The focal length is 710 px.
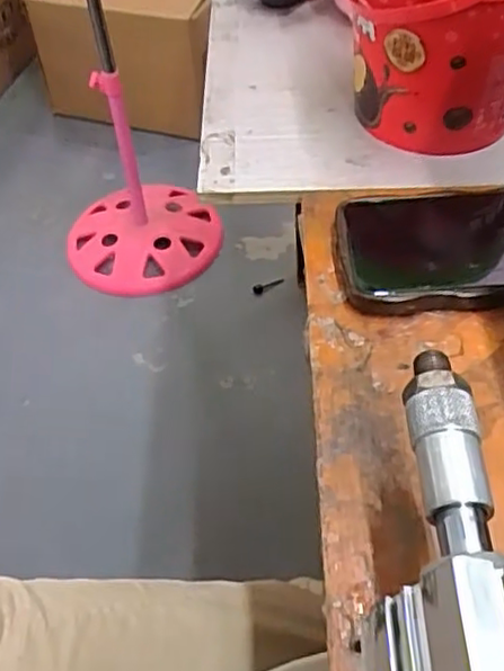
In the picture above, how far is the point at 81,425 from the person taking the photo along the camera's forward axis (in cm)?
127.6

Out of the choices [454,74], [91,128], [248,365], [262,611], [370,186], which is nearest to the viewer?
[454,74]

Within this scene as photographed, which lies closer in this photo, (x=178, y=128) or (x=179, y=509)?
(x=179, y=509)

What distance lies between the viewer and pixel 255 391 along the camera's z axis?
1.199 m

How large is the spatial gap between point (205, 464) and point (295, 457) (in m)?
0.155

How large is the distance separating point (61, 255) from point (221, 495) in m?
0.564

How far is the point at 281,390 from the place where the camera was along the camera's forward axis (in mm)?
1185

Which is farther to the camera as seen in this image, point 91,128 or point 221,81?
point 91,128

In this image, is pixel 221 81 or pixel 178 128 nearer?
pixel 221 81

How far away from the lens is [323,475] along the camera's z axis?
314mm

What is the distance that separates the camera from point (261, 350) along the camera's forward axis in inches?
47.53

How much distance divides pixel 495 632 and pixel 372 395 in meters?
0.159

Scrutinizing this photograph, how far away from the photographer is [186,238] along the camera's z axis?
1.364 m

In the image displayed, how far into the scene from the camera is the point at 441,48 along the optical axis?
38.7 cm

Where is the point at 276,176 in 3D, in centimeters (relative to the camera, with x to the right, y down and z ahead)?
(1.6, -10.1, 44.5)

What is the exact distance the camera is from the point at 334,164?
445mm

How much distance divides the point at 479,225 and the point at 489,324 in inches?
6.21

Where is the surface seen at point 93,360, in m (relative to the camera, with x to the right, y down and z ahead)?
(-0.280, 0.043, 1.280)

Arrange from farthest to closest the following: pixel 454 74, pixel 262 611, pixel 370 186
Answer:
pixel 262 611 → pixel 370 186 → pixel 454 74

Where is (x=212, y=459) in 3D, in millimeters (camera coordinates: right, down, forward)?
(-66, 206, 1228)

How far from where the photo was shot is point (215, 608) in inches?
19.01

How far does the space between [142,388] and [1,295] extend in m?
0.372

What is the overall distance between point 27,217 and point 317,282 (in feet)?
4.006
